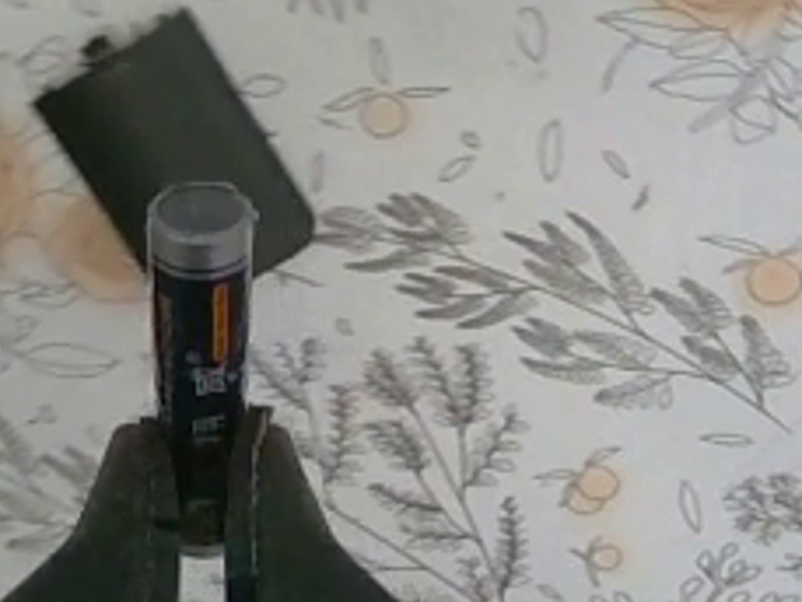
Query: How long is the battery near [197, 222] in reality?
A: 2.0 in B: 5.2 in C: 1.2 in D: 3.2 in
Result: C: 1.2 in
